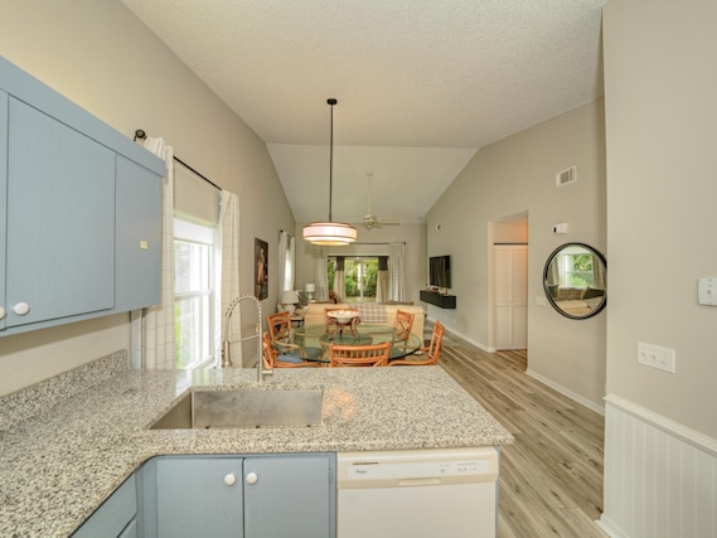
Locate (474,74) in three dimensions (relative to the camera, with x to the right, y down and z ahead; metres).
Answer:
(1.04, -1.75, 2.76)

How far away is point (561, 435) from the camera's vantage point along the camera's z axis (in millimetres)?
2761

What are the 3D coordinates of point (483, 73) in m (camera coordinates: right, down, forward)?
(1.11, -1.76, 2.75)

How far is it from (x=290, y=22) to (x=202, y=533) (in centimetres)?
283

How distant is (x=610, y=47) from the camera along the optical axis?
186 centimetres

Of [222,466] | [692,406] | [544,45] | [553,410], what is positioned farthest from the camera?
[553,410]

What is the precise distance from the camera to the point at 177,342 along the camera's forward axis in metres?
2.42

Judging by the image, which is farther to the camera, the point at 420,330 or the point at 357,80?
the point at 420,330

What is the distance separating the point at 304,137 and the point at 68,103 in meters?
3.62

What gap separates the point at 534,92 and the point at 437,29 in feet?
5.15

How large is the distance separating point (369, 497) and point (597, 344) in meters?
3.24

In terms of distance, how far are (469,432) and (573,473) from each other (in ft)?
6.09

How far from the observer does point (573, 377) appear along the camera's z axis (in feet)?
11.5

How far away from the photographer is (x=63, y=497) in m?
0.77

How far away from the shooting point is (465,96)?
317 centimetres

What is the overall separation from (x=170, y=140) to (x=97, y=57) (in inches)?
25.2

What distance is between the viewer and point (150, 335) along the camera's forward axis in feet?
5.77

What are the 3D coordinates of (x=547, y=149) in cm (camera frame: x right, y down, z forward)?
(234, -149, 384)

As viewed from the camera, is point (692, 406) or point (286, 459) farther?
point (692, 406)

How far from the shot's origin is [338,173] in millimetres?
6124

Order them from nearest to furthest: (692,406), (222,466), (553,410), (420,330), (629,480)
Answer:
(222,466)
(692,406)
(629,480)
(553,410)
(420,330)

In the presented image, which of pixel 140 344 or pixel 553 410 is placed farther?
pixel 553 410

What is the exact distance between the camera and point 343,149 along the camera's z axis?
5333 mm
